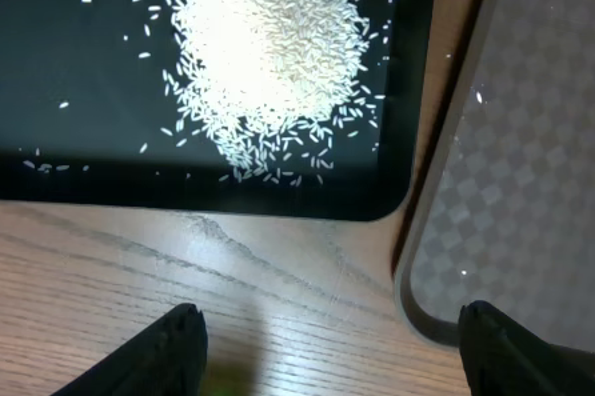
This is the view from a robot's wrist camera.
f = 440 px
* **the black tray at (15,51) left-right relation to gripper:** Left
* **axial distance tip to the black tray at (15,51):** 7 in
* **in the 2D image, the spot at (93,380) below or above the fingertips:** Below
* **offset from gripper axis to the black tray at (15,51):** Left 7 in / up 1 in
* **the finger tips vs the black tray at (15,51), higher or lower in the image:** Lower
